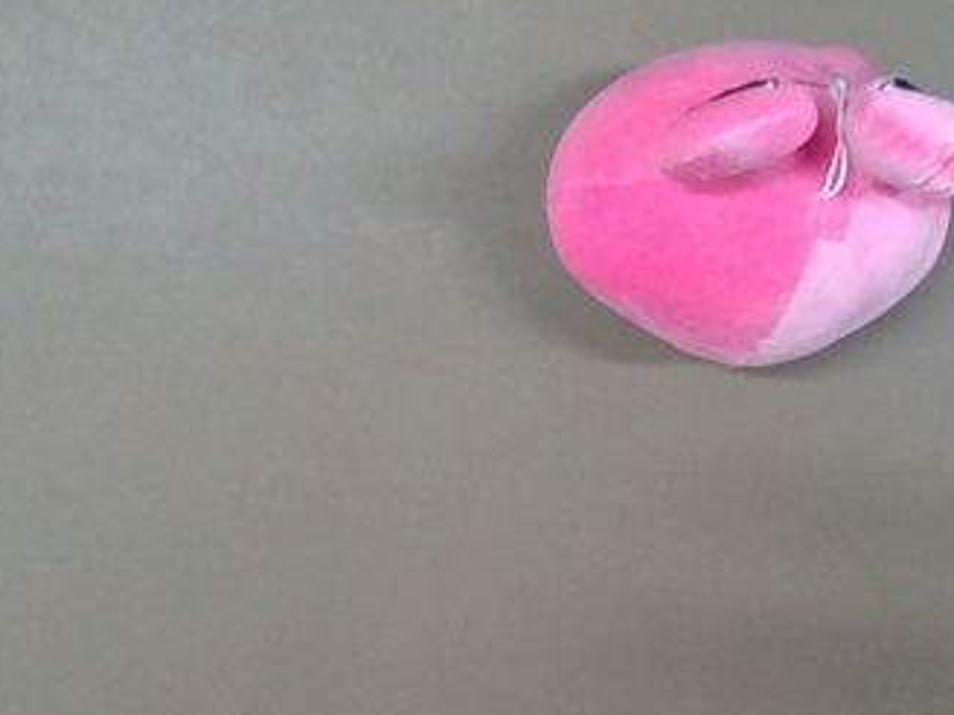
To fit around the pink toy, the fingers should spread 175 mm.
From the lens, the pink toy is about 460 mm away.
